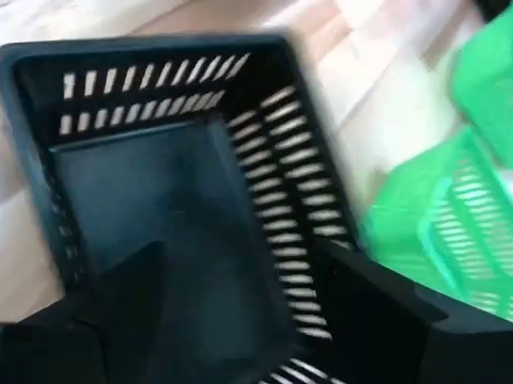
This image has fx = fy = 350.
I need to move sideways to line up with the green basket at (x=450, y=236), and the move is 7.4 in right.
The approach depth from the fingertips to the green basket at (x=450, y=236) is about 6.1 in.
